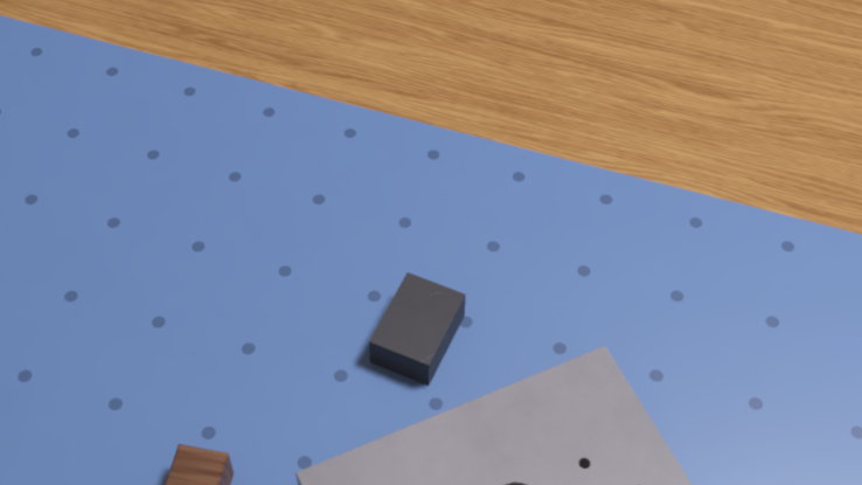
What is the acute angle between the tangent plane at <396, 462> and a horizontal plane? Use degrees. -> 0°
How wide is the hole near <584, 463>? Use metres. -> 0.006 meters
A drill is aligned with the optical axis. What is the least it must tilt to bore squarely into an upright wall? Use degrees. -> 55°
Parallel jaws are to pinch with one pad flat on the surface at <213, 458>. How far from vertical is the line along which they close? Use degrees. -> 1°
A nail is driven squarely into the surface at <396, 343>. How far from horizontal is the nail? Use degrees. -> 90°
